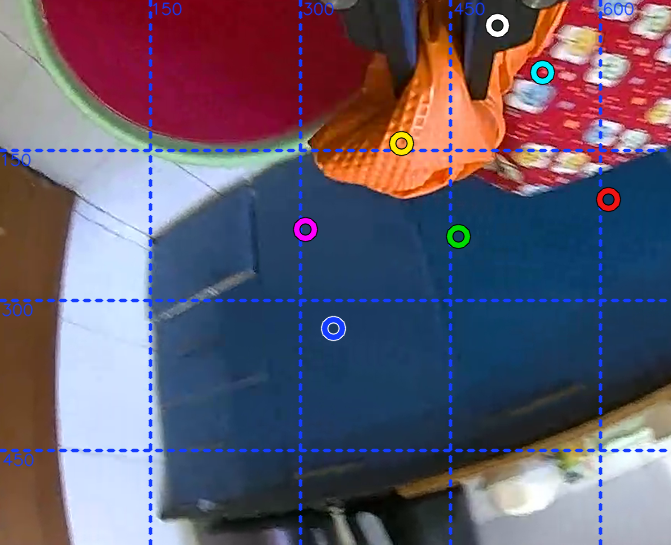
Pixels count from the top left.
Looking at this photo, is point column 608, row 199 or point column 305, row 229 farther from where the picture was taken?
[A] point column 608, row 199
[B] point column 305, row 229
[B]
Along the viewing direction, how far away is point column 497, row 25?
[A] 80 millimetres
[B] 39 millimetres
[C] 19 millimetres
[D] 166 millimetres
[A]
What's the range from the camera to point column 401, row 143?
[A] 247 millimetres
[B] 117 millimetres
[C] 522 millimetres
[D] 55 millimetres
[B]
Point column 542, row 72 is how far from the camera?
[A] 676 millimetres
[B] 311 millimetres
[B]
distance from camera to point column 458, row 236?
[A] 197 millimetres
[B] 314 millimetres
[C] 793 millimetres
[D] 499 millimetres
[C]
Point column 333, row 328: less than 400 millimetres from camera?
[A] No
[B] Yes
[A]
